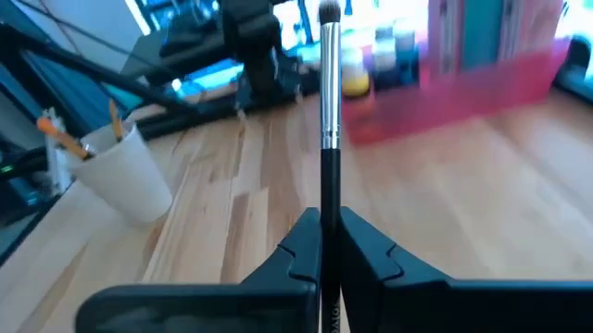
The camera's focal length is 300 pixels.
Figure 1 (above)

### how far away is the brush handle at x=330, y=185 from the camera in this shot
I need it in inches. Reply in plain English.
It's about 3.5 inches away.

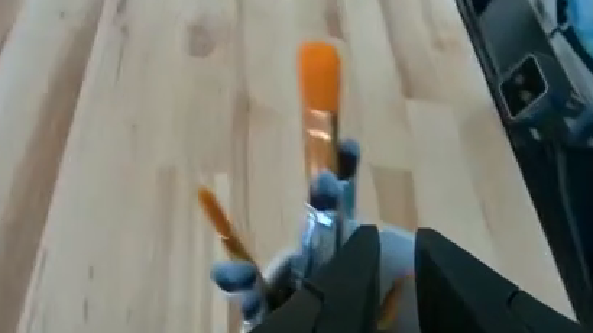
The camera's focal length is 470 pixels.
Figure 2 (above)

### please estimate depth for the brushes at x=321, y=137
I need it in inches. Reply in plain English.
5.2 inches from the camera.

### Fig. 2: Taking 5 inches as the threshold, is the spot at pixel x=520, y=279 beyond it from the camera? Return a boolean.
True

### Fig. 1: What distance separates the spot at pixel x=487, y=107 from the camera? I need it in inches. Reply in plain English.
Maybe 13.7 inches.

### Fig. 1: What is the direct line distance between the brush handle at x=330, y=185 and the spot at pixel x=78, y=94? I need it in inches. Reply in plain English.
I'd say 24.4 inches.

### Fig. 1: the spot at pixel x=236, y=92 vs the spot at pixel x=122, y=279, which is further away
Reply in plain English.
The spot at pixel x=236, y=92 is the farther one.

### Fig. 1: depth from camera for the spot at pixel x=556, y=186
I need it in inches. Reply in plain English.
Maybe 10.2 inches.

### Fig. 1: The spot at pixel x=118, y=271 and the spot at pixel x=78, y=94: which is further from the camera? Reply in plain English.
The spot at pixel x=78, y=94 is further away.

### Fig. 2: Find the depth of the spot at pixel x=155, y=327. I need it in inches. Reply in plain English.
The spot at pixel x=155, y=327 sits about 9.0 inches away.

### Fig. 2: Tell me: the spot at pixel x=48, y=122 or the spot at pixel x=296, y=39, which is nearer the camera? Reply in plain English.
The spot at pixel x=48, y=122 sits closer.

